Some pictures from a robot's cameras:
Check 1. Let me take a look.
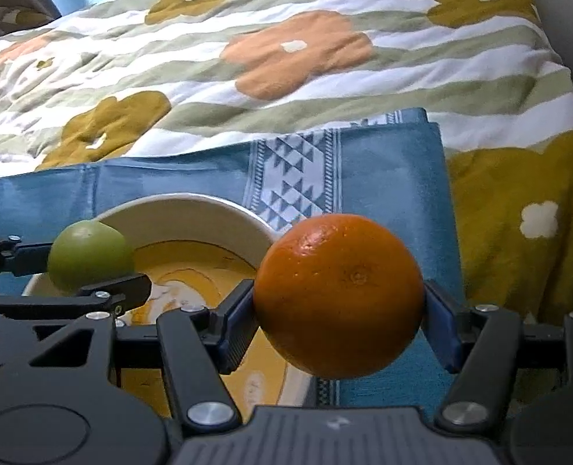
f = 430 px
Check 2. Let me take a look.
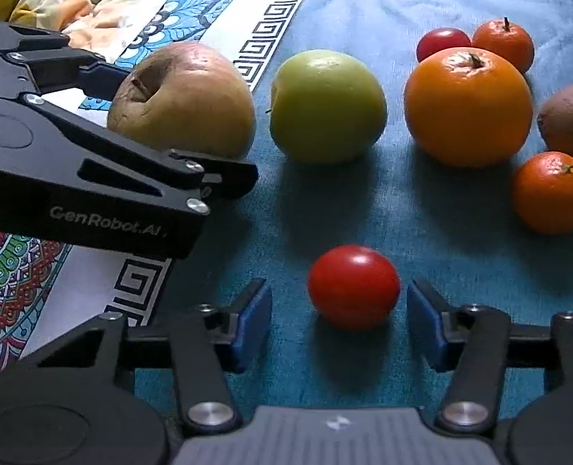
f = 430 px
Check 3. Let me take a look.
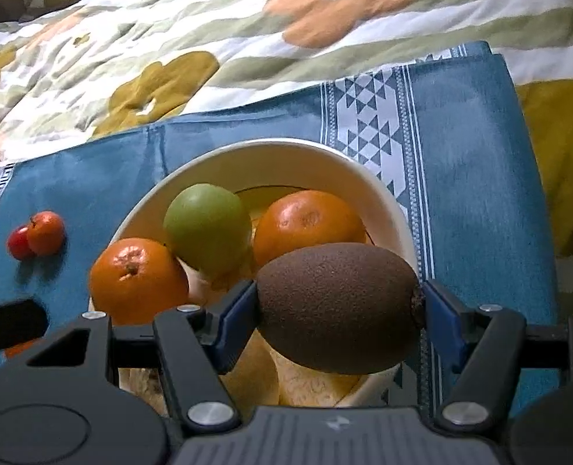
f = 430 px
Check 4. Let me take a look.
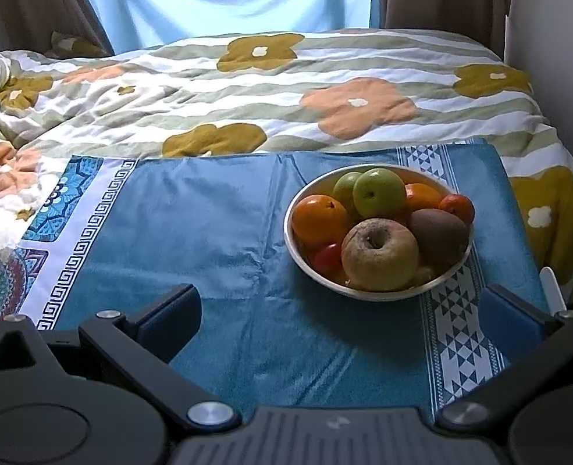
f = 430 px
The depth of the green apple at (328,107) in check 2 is 17.9 centimeters.
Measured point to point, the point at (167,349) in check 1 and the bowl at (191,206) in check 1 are 20.0 centimeters apart.
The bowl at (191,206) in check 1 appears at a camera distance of 27.6 centimeters.
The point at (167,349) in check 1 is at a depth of 8.4 centimeters.
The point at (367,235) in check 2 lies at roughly 18.6 centimeters from the camera.
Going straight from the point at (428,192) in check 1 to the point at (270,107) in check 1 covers 47.6 centimeters.
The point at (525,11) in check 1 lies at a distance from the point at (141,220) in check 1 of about 81.6 centimeters.
